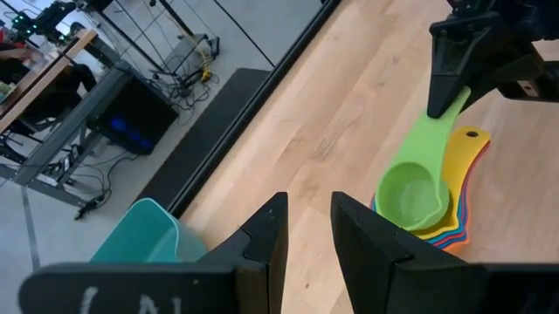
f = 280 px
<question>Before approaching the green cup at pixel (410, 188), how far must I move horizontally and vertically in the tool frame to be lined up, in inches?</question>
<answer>It's 4.3 inches to the right and 2.4 inches down in the gripper's frame.</answer>
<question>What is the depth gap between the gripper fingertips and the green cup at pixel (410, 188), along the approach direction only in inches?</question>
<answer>I'd say 5.6 inches.</answer>
